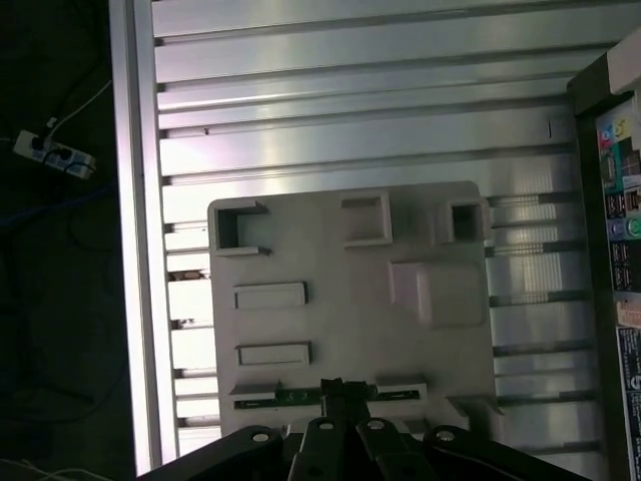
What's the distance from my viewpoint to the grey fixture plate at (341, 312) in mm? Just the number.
312
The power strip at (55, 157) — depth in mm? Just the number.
1162
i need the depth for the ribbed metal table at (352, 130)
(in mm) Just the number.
325
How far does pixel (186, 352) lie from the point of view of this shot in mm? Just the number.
324
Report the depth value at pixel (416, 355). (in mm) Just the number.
310
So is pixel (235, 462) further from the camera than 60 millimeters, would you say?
Yes.
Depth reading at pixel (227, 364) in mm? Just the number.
314
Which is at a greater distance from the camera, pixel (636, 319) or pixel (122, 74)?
pixel (122, 74)
